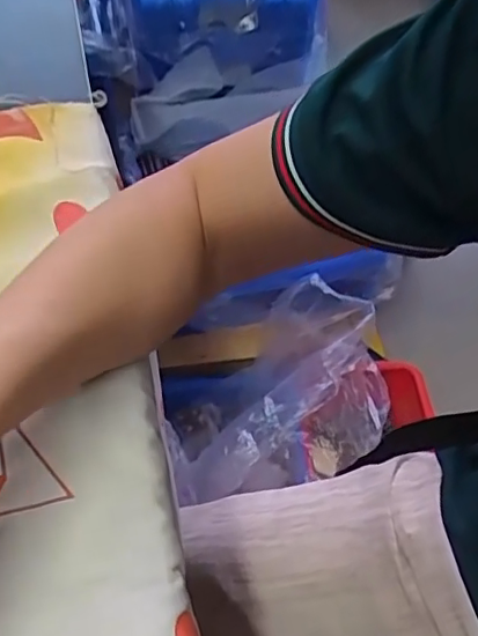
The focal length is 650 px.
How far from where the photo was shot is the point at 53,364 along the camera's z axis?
259 mm

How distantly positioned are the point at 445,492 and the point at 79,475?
0.29 m

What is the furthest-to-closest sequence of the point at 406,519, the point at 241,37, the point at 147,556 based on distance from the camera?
1. the point at 241,37
2. the point at 406,519
3. the point at 147,556

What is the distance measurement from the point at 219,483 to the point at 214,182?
0.61 metres

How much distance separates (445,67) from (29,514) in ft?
0.80

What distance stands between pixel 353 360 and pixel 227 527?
16.51 inches

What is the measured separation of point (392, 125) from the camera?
24.8 centimetres

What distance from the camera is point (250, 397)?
1.03m

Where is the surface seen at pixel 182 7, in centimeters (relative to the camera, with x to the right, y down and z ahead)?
(-8.2, -44.0, 96.4)

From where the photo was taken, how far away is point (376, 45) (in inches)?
10.72

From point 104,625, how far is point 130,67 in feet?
3.11

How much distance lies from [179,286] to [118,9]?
849 mm

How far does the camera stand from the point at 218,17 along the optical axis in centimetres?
99.9

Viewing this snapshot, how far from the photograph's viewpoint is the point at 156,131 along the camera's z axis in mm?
1039

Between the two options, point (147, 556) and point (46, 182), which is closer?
point (147, 556)

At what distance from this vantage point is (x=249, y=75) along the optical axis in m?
1.08

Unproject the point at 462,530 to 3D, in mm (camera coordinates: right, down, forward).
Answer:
(152, 145, 434)

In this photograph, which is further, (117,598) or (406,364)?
(406,364)

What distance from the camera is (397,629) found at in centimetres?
45.8

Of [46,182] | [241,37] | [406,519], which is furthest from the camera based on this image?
[241,37]

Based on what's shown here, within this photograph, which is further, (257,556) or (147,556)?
(257,556)

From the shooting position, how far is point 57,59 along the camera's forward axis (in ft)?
2.14

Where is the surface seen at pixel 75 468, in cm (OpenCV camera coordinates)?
(-7.5, 7.0, 29.3)
